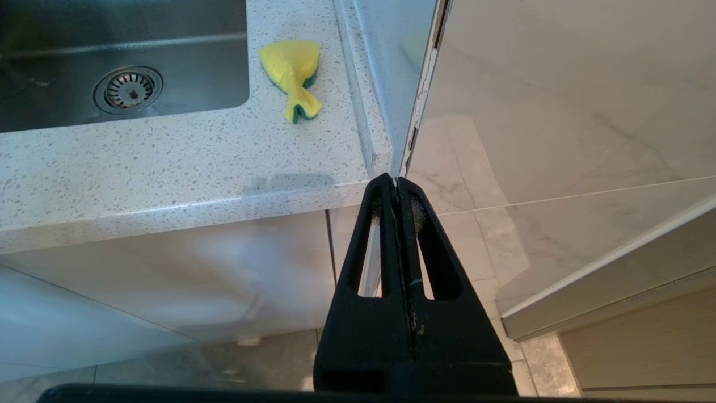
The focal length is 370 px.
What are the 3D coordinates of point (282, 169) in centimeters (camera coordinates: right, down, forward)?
(-6.4, -2.7, 31.2)

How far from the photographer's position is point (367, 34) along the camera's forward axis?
31.7 cm

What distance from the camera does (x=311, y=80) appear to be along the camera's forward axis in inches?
14.11

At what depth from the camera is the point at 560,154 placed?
0.290m

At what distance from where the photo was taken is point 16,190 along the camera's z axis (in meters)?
0.296

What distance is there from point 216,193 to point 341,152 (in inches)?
4.32

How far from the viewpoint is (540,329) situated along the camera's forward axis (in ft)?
2.812

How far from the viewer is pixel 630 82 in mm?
221

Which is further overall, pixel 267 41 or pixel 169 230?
pixel 267 41

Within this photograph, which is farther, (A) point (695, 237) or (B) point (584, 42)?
(A) point (695, 237)

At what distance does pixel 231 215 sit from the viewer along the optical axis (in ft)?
1.010

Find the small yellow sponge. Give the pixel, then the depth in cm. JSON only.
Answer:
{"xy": [293, 74], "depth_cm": 33.6}

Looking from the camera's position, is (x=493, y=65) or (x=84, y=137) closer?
(x=493, y=65)

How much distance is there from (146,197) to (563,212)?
0.416 meters

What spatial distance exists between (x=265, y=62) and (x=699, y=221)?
1.896 ft

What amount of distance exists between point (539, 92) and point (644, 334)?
708 millimetres

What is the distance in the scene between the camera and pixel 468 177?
297mm

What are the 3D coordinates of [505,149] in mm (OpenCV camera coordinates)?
(108, -38, 269)
